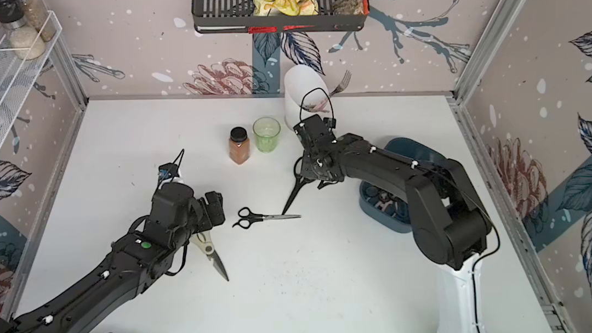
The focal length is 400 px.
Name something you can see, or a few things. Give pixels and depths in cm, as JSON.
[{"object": "black lid spice grinder", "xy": [8, 9], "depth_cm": 78.7}, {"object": "clear glass jar", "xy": [35, 10], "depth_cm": 86.3}, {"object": "green translucent cup", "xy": [266, 130], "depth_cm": 109.0}, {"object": "brown spice jar", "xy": [239, 140], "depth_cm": 100.5}]
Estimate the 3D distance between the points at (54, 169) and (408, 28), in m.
1.076
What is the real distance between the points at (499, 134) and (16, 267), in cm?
128.8
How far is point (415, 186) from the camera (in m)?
0.558
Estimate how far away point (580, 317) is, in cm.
83.8
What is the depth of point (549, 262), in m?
0.920
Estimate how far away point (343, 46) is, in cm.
117.0
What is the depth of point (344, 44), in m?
1.166
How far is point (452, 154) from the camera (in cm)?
108.4
